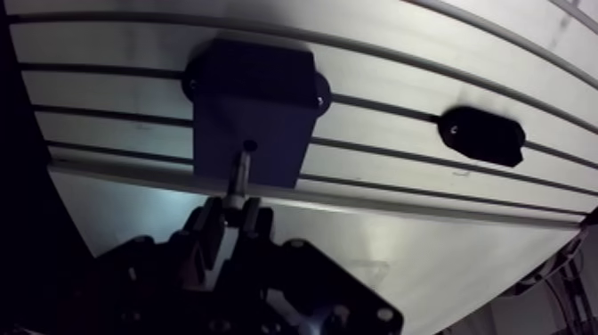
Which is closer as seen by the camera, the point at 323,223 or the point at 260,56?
the point at 260,56

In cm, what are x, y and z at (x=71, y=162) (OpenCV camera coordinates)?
(-25.1, -1.6, 32.3)

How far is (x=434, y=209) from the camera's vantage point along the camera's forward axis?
389 millimetres

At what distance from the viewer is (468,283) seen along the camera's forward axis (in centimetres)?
55.1

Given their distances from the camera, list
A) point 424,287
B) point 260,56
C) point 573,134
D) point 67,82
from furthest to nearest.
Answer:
point 424,287 → point 573,134 → point 67,82 → point 260,56

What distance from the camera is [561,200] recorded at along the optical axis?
1.269 feet

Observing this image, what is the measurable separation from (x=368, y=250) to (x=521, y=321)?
223.3 centimetres

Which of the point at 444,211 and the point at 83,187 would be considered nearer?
the point at 83,187

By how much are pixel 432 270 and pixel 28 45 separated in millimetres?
594

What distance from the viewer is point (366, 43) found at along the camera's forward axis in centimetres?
24.1

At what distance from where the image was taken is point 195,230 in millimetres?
138

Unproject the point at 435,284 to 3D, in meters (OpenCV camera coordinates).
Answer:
(0.244, 0.188, 0.539)

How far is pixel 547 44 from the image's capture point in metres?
0.22

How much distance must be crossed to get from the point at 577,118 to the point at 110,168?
0.52 metres

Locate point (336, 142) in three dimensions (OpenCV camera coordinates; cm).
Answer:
(3.9, -3.2, 31.7)

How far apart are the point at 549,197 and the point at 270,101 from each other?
42.1 cm

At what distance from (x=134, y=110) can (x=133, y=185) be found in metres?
0.09

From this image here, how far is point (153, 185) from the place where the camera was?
336 millimetres

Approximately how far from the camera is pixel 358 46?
0.794 feet

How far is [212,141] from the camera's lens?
0.21 metres

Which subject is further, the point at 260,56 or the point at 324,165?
the point at 324,165

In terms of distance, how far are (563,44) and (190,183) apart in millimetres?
389

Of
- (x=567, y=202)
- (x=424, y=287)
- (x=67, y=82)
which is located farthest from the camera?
(x=424, y=287)
